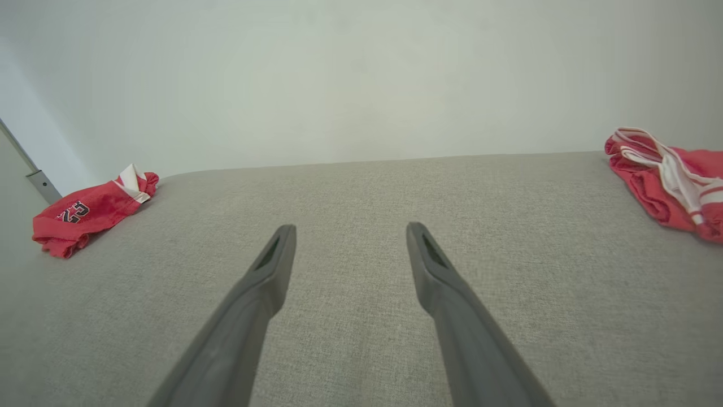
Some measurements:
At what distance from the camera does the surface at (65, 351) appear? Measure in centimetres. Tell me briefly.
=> I'd say 23 cm.
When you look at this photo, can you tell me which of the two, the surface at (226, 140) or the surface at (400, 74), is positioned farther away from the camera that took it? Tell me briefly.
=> The more distant is the surface at (226, 140).
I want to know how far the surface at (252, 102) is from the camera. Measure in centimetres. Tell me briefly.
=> That's 66 cm.
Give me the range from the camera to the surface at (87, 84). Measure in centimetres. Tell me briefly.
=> Close to 76 cm.
